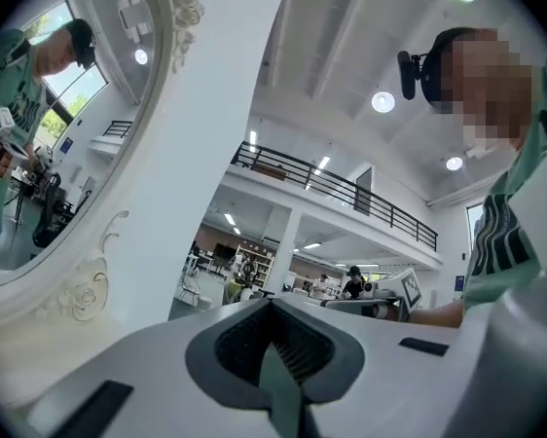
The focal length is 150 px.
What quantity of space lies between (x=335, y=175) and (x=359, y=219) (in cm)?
120.9

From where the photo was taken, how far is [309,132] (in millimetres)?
3900

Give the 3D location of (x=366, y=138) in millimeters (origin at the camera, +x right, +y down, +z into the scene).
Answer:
(2821, -2481, 3763)

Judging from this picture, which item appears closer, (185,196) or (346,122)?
(185,196)

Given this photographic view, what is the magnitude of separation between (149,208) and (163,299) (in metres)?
0.523

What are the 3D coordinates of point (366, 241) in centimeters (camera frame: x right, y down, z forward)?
(221.0, 52.8, 312.6)

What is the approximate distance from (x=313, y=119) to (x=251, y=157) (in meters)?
2.305

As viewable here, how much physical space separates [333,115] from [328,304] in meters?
5.035

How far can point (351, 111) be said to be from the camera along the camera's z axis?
11.724ft

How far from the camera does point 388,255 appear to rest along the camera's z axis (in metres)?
3.486

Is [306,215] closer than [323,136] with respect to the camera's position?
Yes

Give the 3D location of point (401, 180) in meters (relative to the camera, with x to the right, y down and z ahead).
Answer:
(4.232, -1.322, 3.911)

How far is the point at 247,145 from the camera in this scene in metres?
3.263

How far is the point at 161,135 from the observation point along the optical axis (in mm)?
302

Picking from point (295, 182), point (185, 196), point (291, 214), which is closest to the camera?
point (185, 196)

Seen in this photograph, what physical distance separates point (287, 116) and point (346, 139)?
1.847 m

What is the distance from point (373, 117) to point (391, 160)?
146.8 centimetres

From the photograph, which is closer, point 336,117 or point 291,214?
point 291,214

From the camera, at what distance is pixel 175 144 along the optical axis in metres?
0.377

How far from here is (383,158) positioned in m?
3.841

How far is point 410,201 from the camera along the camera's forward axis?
3.804 metres

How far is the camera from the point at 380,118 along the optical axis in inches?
129.93

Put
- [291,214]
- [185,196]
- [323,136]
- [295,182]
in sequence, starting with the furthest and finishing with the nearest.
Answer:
[323,136], [295,182], [291,214], [185,196]
